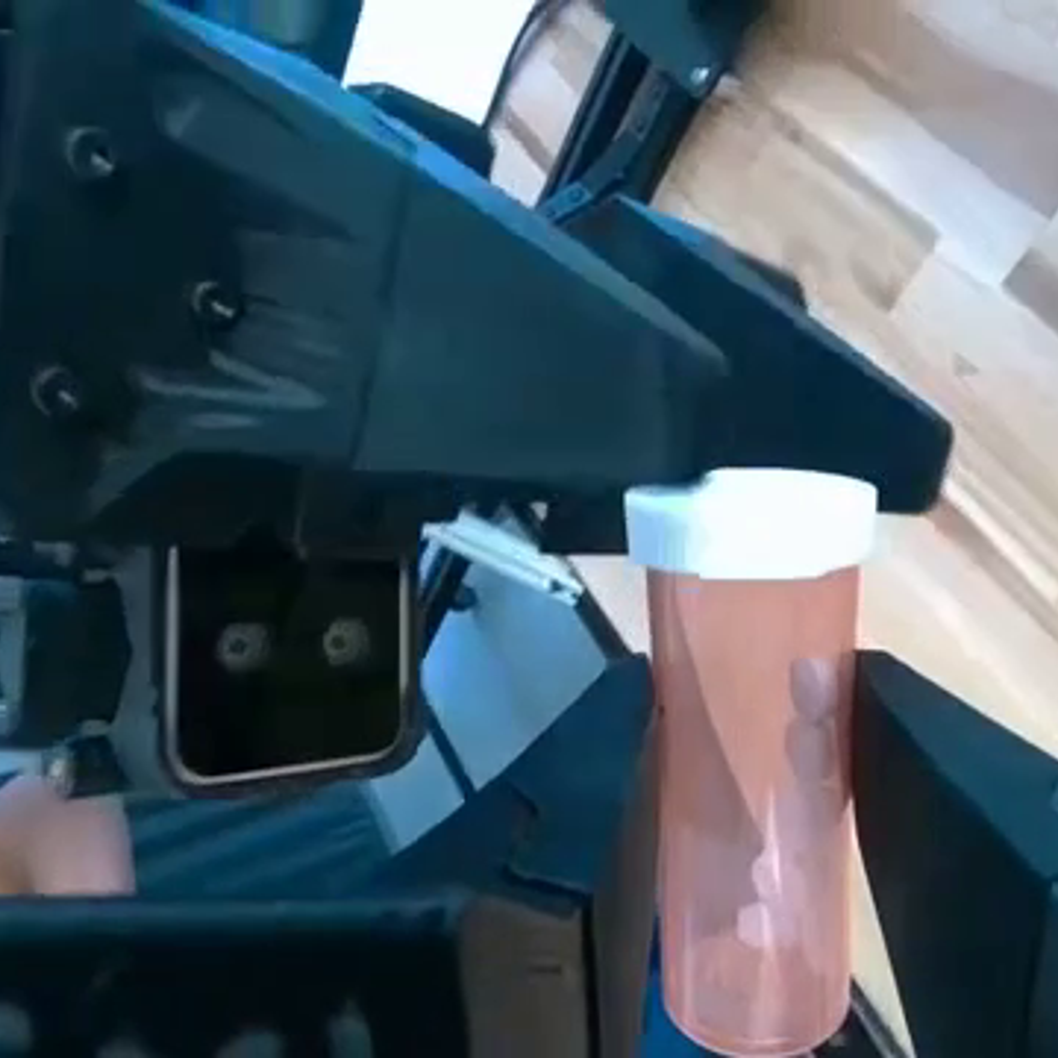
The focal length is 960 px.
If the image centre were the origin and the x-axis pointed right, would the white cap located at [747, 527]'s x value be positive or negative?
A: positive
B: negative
A
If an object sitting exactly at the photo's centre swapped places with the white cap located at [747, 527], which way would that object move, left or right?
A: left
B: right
B
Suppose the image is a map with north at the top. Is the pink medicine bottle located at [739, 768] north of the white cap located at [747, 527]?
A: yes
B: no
B
